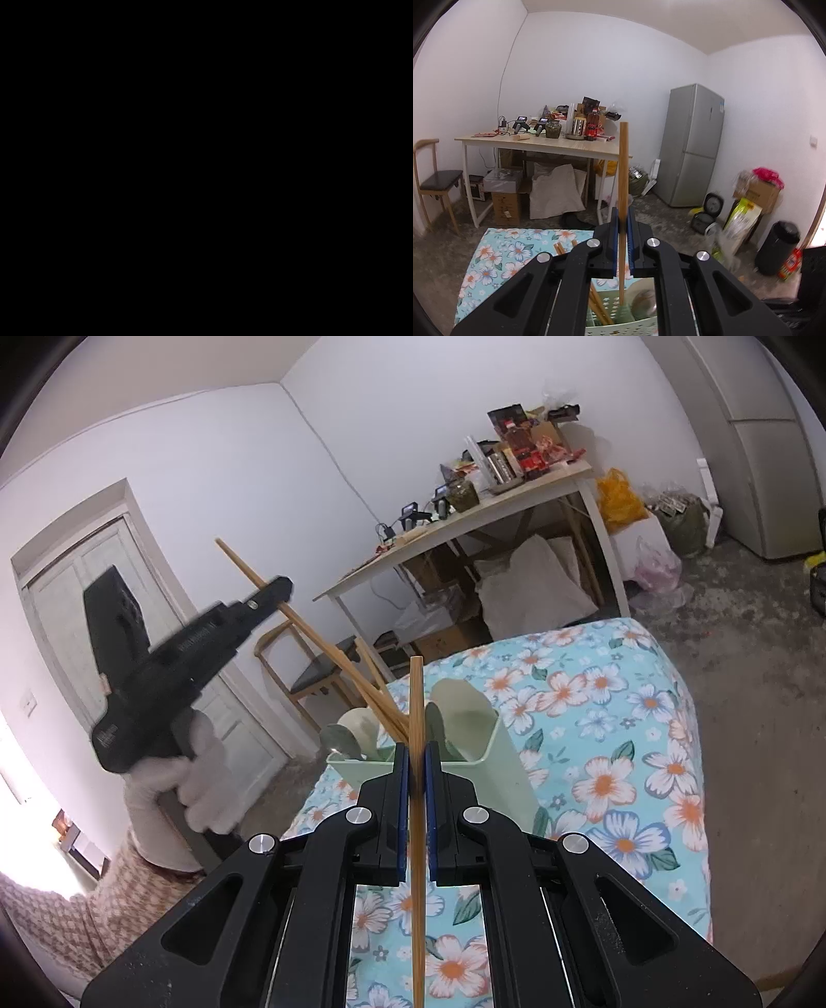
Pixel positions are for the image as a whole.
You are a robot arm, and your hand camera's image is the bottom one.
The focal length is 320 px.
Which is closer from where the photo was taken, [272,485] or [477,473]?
[477,473]

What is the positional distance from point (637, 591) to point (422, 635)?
106.0 centimetres

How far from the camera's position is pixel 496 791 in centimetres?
21.1

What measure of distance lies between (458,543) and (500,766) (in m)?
2.113

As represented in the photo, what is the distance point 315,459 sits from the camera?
6.461ft

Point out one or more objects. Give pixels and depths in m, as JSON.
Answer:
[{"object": "green holder", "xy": [496, 750], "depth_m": 0.213}]

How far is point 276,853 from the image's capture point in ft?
0.200

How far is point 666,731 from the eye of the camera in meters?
0.257

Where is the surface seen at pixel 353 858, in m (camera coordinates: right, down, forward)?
(-0.017, 0.044, 0.067)

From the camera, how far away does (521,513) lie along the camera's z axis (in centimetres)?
160.9

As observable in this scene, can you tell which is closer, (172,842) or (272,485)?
(172,842)

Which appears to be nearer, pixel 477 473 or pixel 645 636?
pixel 645 636

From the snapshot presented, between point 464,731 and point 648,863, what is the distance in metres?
0.197

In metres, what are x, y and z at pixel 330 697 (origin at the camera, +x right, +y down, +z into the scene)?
(-0.551, 0.131, 1.864)

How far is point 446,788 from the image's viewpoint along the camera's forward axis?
0.091m

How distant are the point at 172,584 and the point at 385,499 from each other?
1.666 meters

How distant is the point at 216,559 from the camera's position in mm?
1389

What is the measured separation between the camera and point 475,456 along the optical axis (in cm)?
111.8
